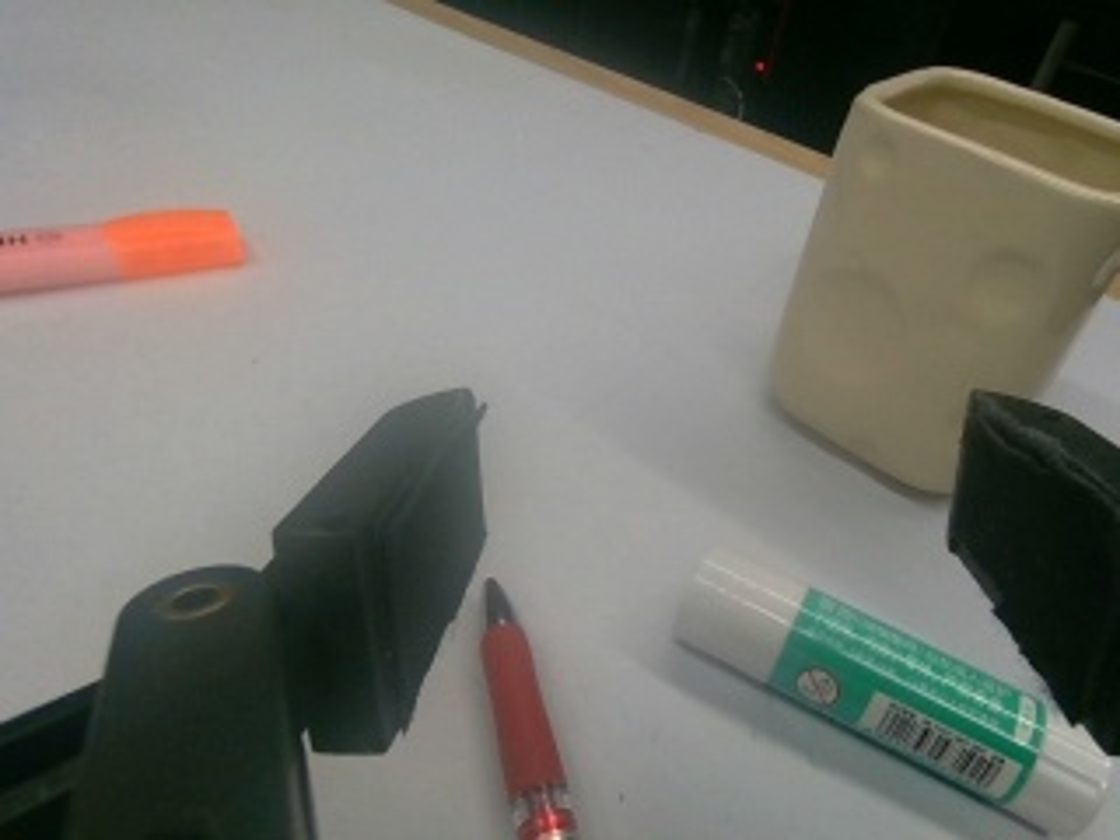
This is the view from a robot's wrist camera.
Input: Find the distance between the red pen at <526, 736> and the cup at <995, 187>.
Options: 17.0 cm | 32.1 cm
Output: 17.0 cm
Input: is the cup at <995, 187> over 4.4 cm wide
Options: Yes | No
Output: Yes
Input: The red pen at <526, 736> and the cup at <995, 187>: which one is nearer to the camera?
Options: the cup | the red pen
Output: the red pen
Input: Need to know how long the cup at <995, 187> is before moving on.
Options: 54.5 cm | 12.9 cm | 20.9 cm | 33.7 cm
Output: 12.9 cm
